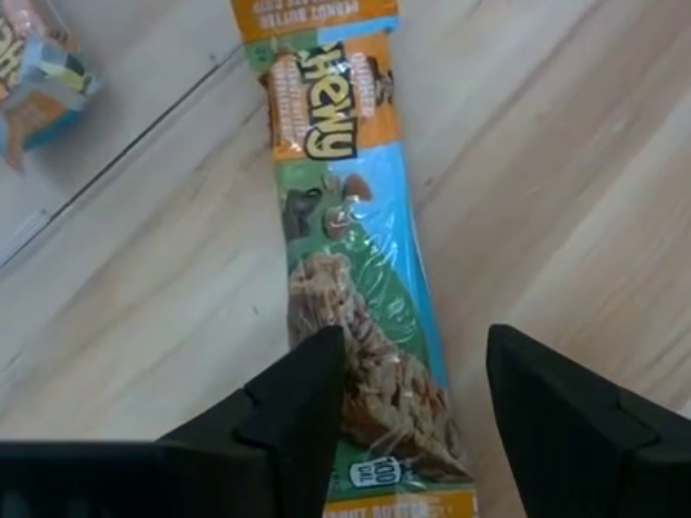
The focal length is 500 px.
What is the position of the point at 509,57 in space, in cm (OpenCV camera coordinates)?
(4.4, -5.4, 13.2)

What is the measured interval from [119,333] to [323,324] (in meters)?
0.056

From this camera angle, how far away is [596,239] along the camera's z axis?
11.8 cm

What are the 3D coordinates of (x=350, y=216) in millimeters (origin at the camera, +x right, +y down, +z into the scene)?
(1, -10, 113)

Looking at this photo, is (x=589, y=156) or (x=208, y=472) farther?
(x=589, y=156)

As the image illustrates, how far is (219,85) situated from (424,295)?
0.083 metres

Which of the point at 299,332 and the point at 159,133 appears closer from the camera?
the point at 299,332

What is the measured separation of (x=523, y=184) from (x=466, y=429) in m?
0.061

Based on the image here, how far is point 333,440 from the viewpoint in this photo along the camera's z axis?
91 mm

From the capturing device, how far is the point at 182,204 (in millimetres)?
134

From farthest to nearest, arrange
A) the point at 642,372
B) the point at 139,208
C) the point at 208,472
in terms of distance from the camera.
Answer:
1. the point at 139,208
2. the point at 642,372
3. the point at 208,472

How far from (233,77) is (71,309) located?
2.95 inches

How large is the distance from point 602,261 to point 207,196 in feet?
0.332

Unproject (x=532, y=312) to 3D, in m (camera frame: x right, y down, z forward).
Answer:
(0.045, 0.013, 0.117)

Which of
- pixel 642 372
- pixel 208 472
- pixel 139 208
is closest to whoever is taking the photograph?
pixel 208 472

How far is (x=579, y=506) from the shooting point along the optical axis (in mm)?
66

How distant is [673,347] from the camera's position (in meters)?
0.111

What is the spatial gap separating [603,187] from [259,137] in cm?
9.0

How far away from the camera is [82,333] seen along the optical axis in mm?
130

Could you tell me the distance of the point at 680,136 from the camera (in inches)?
4.78

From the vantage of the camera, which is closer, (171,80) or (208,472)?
(208,472)

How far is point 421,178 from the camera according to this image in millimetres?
128

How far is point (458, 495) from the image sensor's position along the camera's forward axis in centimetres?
10.3
